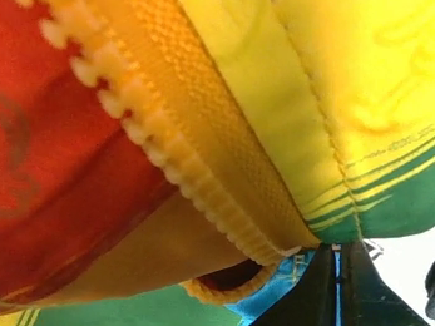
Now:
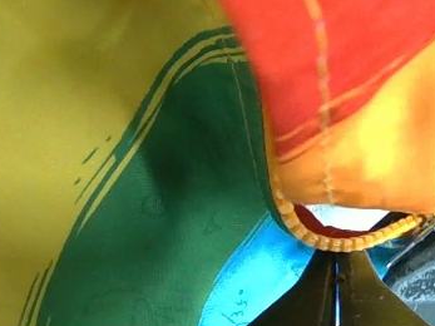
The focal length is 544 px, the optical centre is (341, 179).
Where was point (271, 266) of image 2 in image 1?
hidden
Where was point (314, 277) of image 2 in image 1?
on the gripper
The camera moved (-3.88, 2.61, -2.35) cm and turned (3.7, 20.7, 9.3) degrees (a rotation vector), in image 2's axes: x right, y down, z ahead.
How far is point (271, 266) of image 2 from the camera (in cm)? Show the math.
In image 1: hidden, so can't triangulate
Estimated depth ~ 16.1 cm
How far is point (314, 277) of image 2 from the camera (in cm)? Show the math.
In image 1: it moves with the camera, so can't triangulate
Estimated depth ~ 11.3 cm
